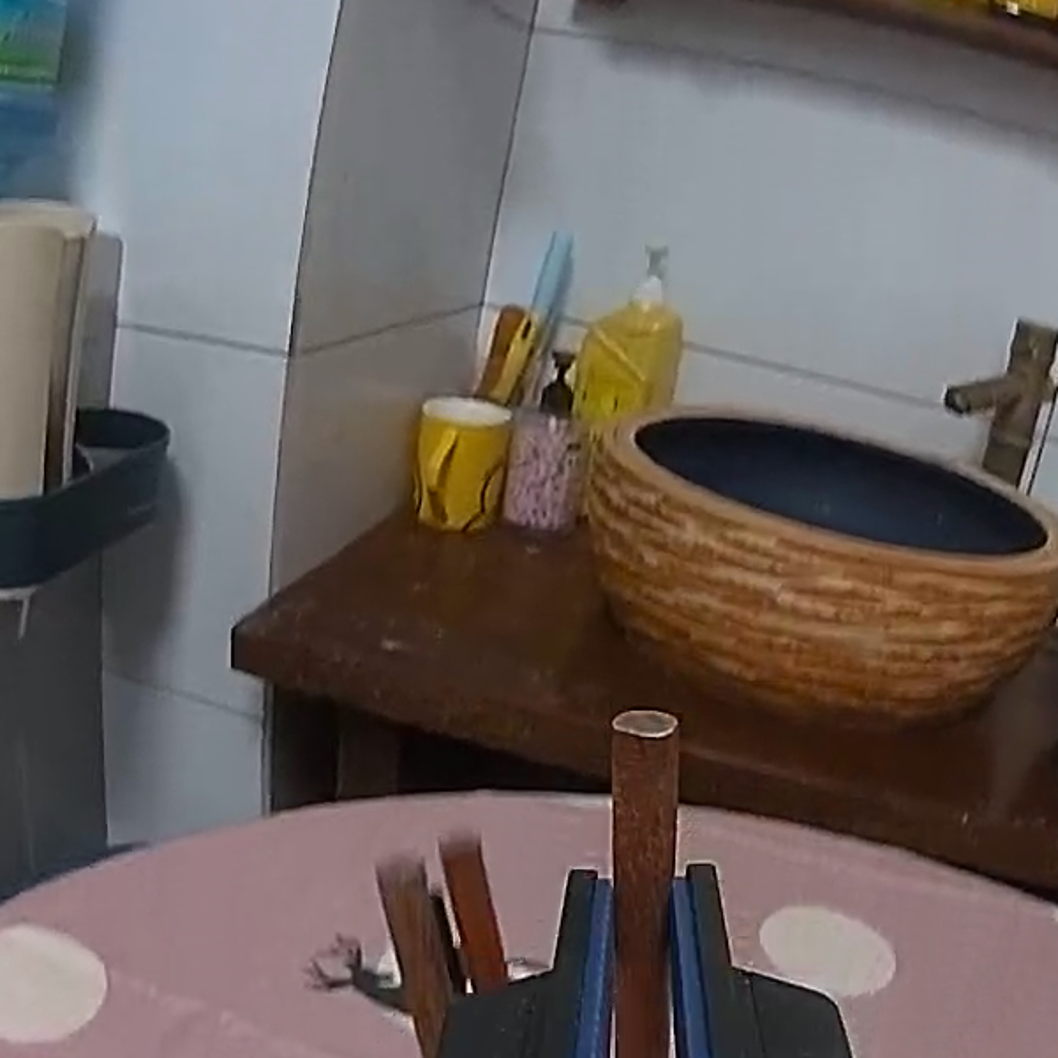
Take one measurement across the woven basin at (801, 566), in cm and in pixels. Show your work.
Physical size: about 34.2 cm
Edges: (587, 510), (1045, 635)
Size in pixels = sqrt((1045 - 587)^2 + (635 - 510)^2) = 475 px
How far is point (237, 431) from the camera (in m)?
0.755
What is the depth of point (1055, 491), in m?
1.052
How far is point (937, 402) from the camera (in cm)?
104.3
